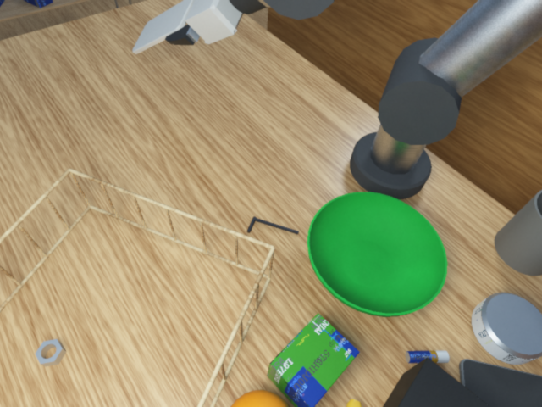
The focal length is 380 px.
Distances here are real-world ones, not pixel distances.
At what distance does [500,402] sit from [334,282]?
23.4 centimetres

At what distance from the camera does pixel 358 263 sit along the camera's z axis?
0.543m

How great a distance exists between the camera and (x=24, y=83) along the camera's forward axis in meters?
0.741

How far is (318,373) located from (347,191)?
0.314m

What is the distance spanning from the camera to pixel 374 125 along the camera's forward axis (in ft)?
2.390

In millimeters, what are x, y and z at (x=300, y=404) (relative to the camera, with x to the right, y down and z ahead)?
(32, 217, 406)

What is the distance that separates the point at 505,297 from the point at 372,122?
1.265 feet

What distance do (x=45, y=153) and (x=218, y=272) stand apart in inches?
14.72

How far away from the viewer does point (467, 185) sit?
65.0cm

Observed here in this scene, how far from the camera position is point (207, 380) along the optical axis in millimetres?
444

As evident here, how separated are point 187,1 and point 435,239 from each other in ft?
1.699

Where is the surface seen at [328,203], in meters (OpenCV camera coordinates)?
(0.083, 0.001, 0.545)

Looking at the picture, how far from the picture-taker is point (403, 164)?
23.18 inches

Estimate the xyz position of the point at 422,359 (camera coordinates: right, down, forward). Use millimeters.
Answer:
(185, 190, 460)

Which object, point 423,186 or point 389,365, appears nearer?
point 389,365

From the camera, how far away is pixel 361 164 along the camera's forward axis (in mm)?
617

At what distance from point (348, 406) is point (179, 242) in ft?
0.999

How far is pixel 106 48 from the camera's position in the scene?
82.5cm

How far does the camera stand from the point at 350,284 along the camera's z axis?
522 millimetres
